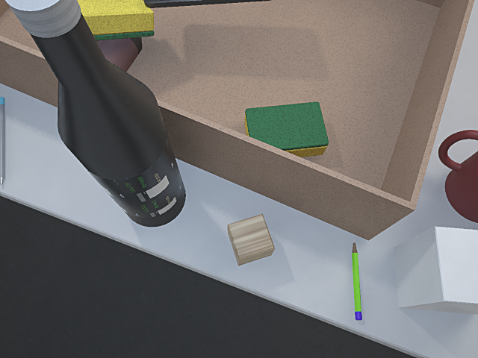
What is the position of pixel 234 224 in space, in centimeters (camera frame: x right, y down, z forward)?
(-0.5, 4.9, 40.5)

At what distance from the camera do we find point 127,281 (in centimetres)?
112.3

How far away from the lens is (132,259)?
114.8cm

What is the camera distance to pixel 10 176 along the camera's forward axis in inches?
18.26

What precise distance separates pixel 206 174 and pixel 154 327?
0.770 m

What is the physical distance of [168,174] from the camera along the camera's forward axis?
35.2 cm

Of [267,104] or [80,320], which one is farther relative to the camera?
[80,320]

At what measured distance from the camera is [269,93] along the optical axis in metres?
0.514

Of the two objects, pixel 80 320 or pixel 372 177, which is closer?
pixel 372 177

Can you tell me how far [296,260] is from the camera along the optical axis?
1.418ft

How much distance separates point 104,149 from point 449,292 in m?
0.309

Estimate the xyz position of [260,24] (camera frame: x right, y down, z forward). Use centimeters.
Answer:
(3.2, -23.0, 55.9)

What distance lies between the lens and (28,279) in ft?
3.672

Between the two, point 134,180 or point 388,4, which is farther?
point 388,4

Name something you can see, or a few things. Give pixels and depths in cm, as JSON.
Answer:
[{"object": "block", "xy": [250, 239], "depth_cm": 39.9}, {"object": "pen", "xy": [2, 140], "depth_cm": 47.5}]

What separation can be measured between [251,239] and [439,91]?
24.9cm

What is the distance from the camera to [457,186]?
0.443m

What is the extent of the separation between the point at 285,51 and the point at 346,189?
273 millimetres
